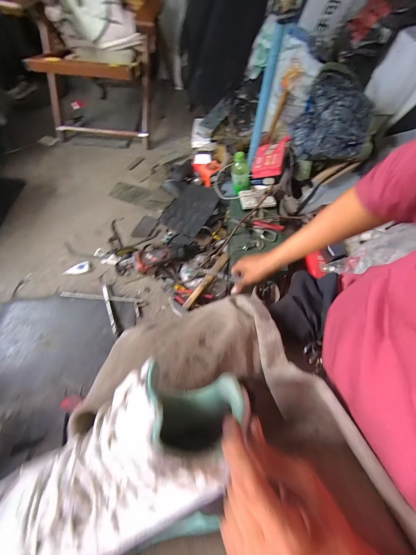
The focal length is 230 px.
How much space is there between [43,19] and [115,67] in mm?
343

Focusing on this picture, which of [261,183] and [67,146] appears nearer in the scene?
[261,183]

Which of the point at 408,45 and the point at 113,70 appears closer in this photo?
the point at 408,45

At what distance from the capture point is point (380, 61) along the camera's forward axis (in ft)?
2.22

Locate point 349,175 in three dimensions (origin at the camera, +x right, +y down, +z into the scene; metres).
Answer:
(0.453, -0.330, 0.735)

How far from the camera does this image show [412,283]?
0.21 metres

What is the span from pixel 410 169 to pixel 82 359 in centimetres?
79.8

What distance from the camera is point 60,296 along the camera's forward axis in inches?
29.27

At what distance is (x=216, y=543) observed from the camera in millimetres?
205

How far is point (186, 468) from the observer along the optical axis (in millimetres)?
177

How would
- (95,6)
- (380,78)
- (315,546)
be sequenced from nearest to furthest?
(315,546) → (380,78) → (95,6)

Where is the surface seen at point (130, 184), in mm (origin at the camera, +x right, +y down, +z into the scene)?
(-355, -427, 1016)

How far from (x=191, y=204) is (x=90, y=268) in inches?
18.02

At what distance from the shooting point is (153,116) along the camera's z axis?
4.077 ft

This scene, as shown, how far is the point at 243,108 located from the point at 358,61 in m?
0.44

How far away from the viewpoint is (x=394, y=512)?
22.8 cm

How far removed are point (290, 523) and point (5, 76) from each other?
1684 mm

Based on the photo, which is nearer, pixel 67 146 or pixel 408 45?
pixel 408 45

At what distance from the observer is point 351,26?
2.201ft

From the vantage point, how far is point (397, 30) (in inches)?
24.28

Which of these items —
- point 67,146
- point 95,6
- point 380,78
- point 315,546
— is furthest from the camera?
point 67,146

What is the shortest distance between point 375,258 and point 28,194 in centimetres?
126.0

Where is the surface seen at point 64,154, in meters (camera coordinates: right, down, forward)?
(-0.660, -0.564, 1.011)
